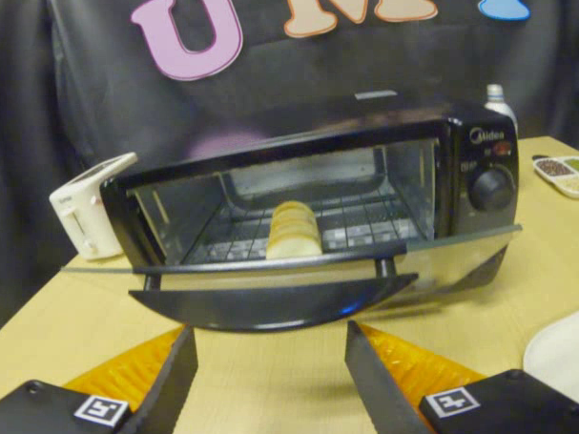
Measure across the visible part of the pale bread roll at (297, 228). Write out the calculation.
Actual size ≈ 4.5 cm
Opposite edges: (270, 231), (317, 227)
Apparent size = √((317 - 270)² + (231 - 227)²) = 47 px
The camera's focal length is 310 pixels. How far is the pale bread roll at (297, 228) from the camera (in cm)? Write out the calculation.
Distance from the camera = focal length × actual size / apparent size = 310 × 4.5 / 47 = 29.7 cm
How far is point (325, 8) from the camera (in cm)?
54.3
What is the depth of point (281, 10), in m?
0.565
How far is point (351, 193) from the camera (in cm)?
45.3
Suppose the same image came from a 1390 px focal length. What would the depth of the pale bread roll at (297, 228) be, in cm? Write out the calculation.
Distance from the camera = focal length × actual size / apparent size = 1390 × 4.5 / 47 = 133.1 cm
